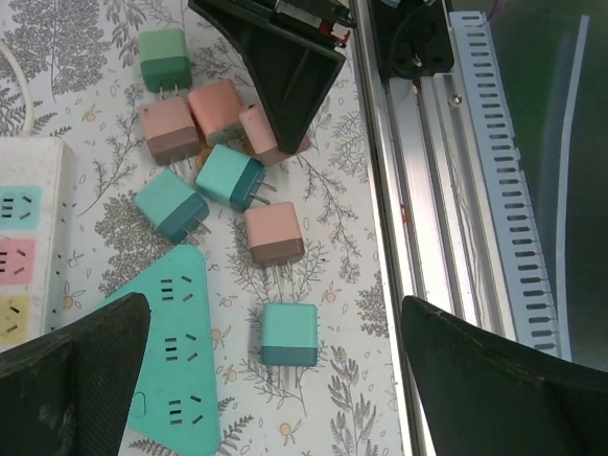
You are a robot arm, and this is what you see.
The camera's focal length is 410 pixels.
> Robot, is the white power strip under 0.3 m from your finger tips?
yes
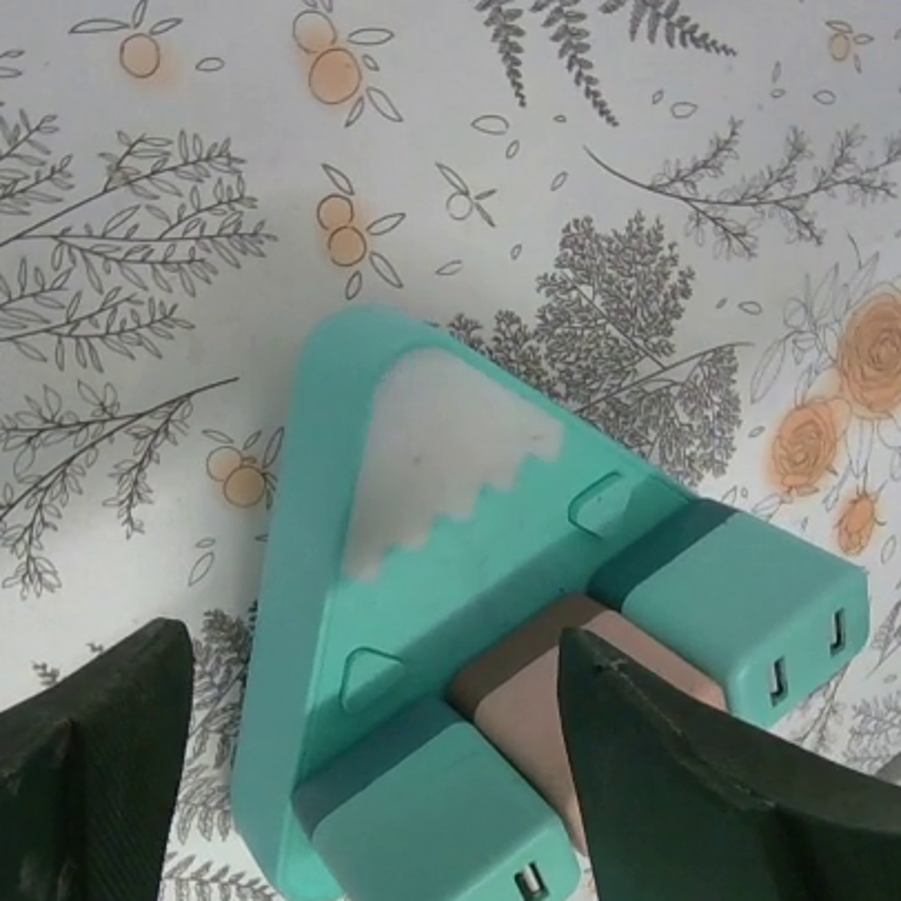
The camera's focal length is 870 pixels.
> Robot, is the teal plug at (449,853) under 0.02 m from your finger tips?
no
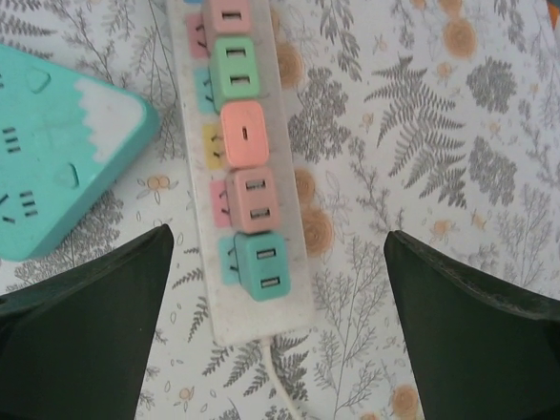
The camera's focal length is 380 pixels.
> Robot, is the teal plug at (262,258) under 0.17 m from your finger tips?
yes
